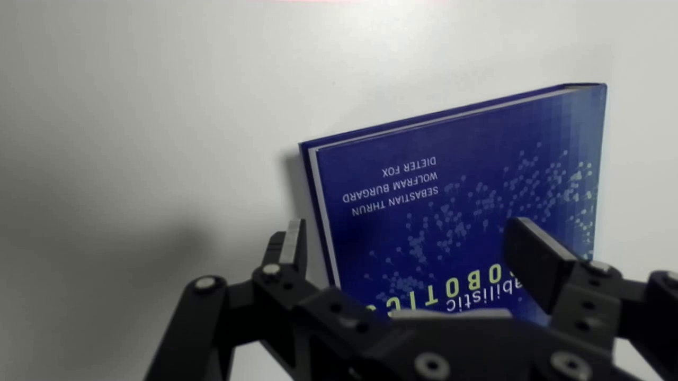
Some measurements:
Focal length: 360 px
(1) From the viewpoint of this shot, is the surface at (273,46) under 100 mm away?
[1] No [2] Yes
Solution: [1]
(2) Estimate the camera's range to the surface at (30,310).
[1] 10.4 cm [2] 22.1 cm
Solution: [2]
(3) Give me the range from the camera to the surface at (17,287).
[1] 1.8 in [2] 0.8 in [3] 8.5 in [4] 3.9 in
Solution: [3]
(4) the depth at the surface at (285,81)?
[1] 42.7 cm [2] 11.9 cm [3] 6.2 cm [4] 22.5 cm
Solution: [4]
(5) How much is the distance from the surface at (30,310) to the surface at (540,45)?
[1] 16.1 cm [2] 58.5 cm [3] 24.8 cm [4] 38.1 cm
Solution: [4]
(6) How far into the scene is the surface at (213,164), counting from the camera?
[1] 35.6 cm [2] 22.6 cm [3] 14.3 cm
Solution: [2]
